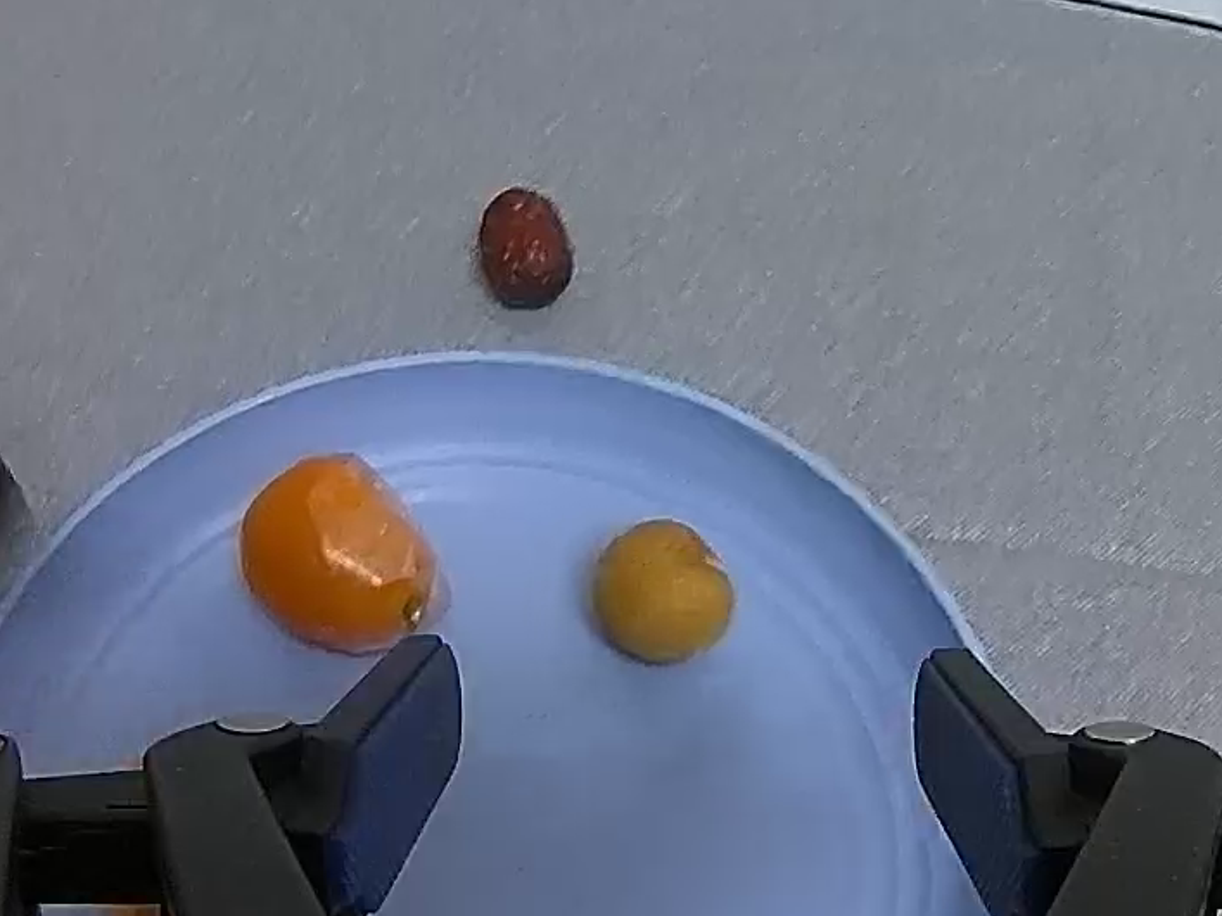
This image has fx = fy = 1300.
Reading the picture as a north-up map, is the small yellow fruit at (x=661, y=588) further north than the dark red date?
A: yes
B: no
B: no
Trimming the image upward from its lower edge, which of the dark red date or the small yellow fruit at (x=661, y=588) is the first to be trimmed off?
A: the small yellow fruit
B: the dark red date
A: the small yellow fruit
